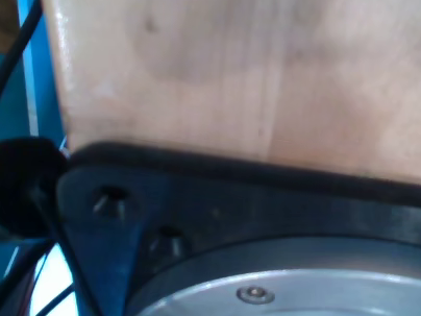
the pale wooden desk seen at [291, 17] further than 25 cm from cam
Answer yes or no. No
From the viewpoint of this shot, is pixel [314, 90] under 20 cm away? Answer yes or no. Yes
Compute the depth of pixel [322, 126] in camera coordinates. Give it in cm. Its depth is about 12.6 cm.
What's the camera's distance to pixel [59, 36] in cm? Approximately 11.8 cm.
From the camera, how far is pixel [122, 7] in cm? I'd say 11.1 cm.
